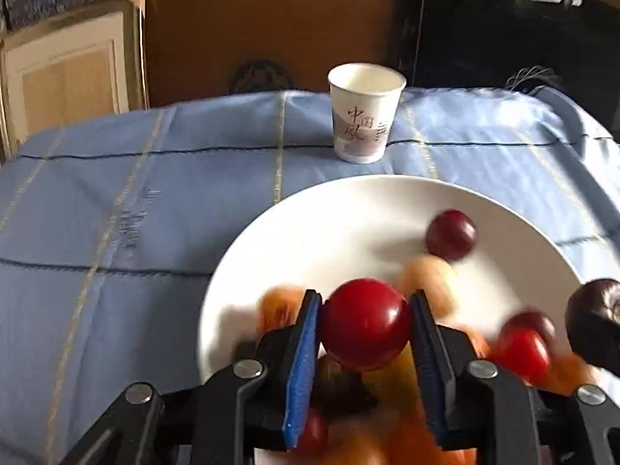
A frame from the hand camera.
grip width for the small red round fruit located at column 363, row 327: 1.2 inches
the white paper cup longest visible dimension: 4.1 inches
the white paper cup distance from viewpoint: 12.4 inches
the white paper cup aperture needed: 2.4 inches
